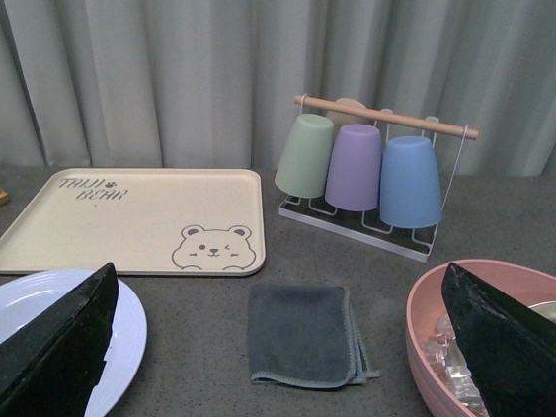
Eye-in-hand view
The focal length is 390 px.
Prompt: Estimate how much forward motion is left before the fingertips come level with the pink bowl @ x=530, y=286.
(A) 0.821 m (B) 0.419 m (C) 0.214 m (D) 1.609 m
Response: (C)

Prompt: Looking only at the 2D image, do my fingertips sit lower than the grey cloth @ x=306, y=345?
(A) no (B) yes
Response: (A)

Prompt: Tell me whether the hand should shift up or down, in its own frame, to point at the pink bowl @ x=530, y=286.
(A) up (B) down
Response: (B)

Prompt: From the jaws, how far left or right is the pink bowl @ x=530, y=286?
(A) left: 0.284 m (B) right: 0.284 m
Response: (B)

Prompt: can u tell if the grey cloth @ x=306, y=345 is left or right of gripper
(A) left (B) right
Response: (B)

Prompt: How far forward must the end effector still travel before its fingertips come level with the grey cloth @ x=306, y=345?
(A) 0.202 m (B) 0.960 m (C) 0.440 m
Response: (A)

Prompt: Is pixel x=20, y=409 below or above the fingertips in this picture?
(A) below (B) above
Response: (A)

